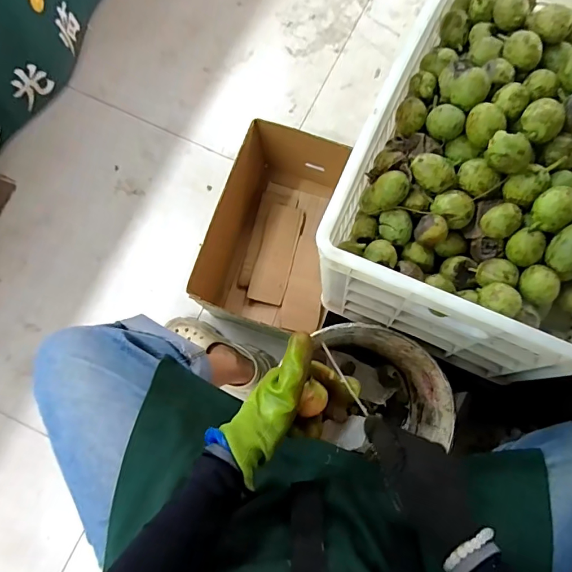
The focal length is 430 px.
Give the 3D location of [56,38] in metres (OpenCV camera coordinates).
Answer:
(-0.550, -0.593, 1.162)

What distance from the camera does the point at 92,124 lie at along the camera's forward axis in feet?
3.899

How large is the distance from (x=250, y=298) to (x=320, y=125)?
497 millimetres

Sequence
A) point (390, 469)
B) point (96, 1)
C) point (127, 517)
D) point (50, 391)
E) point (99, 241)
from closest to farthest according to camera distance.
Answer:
point (390, 469) < point (127, 517) < point (50, 391) < point (99, 241) < point (96, 1)

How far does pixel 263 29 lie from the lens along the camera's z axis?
4.108 ft

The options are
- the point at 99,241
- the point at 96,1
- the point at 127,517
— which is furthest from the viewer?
the point at 96,1

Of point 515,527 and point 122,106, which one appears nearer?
point 515,527

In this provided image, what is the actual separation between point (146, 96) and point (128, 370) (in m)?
0.886

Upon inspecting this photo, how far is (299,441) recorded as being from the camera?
2.298ft

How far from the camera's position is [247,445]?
396 mm

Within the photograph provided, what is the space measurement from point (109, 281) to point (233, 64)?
66.7 centimetres

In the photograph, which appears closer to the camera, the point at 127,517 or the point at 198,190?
the point at 127,517

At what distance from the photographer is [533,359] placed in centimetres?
52.1

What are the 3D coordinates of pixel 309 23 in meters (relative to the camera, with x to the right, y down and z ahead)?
(0.074, -0.706, 1.246)

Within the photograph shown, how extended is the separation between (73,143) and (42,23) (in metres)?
0.261

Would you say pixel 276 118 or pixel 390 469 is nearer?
pixel 390 469

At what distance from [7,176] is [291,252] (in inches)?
29.27

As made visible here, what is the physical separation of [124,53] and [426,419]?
46.99 inches

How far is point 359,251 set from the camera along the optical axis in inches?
21.84

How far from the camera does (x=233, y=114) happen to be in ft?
3.879

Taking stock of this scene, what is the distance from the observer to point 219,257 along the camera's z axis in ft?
3.217

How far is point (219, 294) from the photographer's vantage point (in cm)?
102.8

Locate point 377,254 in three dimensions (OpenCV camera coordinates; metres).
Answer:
(0.116, -0.036, 0.533)
